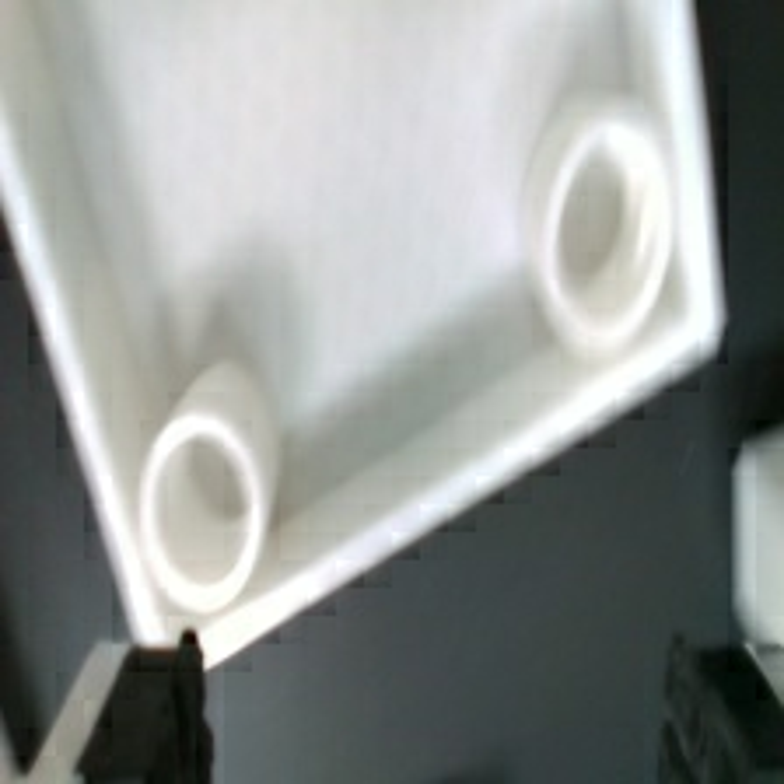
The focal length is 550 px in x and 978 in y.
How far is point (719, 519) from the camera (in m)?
0.190
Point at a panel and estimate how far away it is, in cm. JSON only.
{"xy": [351, 246], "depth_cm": 16.8}
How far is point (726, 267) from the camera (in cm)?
17.4
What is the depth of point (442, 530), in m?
0.186
